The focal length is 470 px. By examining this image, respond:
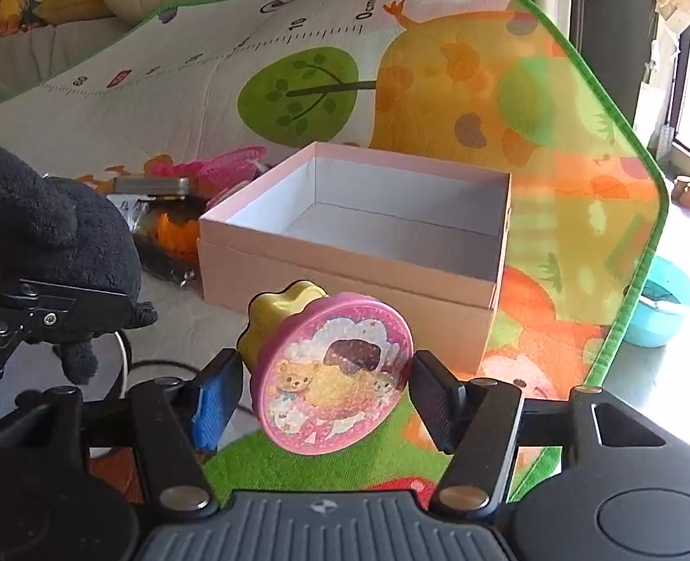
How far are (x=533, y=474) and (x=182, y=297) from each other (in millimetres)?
267

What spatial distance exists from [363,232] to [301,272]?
155 mm

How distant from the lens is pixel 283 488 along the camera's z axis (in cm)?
21.4

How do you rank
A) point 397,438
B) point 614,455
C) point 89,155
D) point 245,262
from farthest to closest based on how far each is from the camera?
point 89,155, point 245,262, point 397,438, point 614,455

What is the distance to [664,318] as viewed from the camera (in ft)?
3.445

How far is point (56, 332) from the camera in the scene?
147mm

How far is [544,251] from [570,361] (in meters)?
0.139

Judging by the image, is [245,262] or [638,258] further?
[638,258]

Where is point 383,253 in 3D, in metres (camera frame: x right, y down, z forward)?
(0.033, -0.023, 0.405)

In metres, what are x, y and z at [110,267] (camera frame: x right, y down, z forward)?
(-0.089, -0.004, 0.166)

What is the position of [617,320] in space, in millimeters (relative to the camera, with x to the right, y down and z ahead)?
(224, 36, 344)

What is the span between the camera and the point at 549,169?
0.449m

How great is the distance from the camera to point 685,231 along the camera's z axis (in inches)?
74.15

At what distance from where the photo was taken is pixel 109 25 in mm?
1100

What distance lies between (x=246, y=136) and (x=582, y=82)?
0.405 meters

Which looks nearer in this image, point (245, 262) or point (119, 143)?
point (245, 262)

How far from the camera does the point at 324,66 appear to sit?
1.729 ft

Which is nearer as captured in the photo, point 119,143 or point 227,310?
point 227,310

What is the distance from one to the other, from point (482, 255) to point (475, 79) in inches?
8.07

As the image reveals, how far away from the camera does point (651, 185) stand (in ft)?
1.357

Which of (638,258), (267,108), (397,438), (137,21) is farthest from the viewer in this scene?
(137,21)

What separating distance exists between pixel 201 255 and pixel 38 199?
185 millimetres

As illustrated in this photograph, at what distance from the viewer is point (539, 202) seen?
44.8cm
